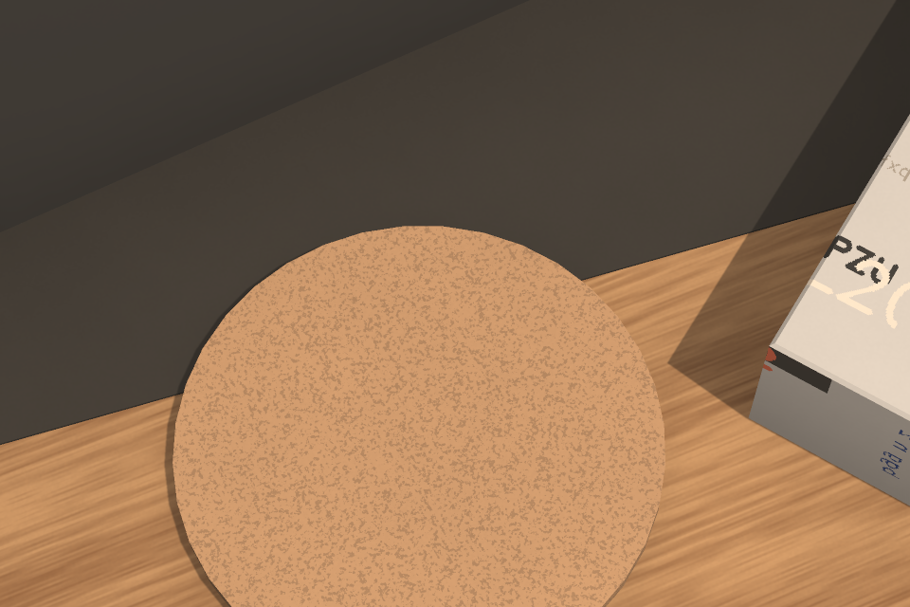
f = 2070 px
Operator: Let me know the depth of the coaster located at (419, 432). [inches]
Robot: 17.2 in.
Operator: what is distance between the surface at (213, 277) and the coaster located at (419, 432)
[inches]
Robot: 2.4 in.
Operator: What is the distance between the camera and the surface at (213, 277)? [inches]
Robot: 18.0 in.
